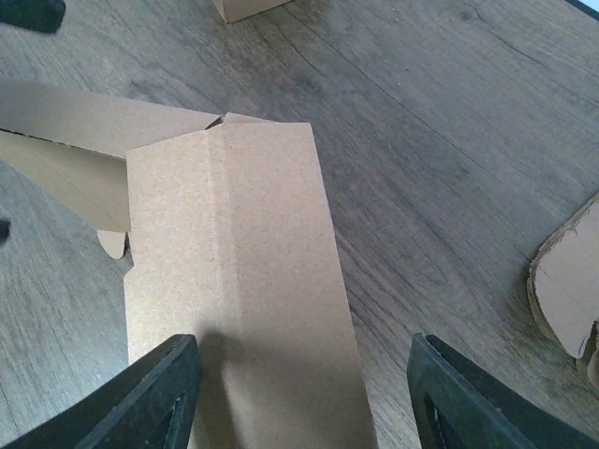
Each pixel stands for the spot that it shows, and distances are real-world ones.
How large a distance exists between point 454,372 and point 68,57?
19.57 inches

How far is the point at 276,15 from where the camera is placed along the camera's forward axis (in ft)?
1.353

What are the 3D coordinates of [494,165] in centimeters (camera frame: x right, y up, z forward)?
(18.1, 5.5, 33.3)

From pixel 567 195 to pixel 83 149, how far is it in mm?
368

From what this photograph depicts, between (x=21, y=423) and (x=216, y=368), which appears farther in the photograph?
(x=21, y=423)

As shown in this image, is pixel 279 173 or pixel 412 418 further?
pixel 412 418

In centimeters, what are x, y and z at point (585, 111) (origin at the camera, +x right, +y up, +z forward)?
(27.6, 10.8, 34.6)

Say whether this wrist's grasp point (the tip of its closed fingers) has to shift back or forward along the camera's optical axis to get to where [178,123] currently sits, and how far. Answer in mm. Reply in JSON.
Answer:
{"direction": "forward", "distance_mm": 31}

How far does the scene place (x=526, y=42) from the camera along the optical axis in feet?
1.243

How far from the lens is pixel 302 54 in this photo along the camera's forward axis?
391mm

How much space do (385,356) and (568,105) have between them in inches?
11.82

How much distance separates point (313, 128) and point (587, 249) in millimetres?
255

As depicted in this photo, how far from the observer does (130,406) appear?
6.4 centimetres

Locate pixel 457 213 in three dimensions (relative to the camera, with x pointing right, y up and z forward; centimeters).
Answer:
(14.0, 0.9, 31.9)

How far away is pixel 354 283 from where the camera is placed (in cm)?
30.4

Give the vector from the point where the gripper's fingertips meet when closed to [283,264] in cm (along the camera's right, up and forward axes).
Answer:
(-0.6, 2.3, 1.0)

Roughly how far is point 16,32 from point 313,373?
542 mm

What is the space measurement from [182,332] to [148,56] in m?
0.396

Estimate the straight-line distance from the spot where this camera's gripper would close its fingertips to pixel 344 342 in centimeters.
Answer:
1.2

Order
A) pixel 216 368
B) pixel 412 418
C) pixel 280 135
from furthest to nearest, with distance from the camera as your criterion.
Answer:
pixel 412 418 > pixel 280 135 > pixel 216 368

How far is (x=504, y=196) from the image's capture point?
322 mm

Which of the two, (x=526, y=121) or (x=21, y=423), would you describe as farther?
(x=526, y=121)

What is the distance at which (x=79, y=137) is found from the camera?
0.122 metres

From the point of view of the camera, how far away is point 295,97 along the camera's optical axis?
37.2cm

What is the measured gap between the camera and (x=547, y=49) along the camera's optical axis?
37.5 centimetres

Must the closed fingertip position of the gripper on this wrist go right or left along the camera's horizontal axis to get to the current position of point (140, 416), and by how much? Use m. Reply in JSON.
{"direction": "left", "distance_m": 0.031}

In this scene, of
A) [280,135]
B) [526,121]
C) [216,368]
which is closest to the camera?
[216,368]
